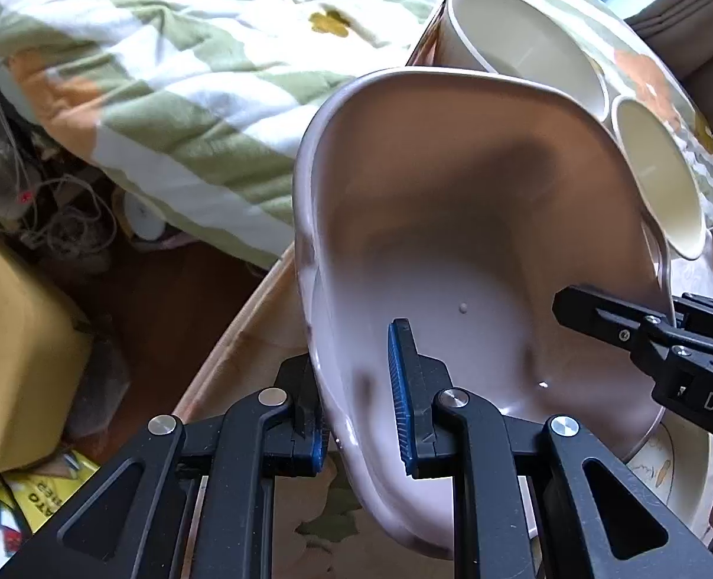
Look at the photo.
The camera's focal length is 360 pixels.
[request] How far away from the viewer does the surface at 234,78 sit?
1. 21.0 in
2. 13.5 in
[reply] 2
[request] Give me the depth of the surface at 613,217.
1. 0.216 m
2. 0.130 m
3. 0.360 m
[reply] 2
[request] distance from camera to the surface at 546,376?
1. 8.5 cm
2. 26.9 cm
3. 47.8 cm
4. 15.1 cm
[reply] 4
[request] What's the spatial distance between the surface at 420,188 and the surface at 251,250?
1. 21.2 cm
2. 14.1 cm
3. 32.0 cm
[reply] 3
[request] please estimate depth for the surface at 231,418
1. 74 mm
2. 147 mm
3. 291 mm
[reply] 1
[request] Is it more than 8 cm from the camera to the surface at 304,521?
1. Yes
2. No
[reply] 1
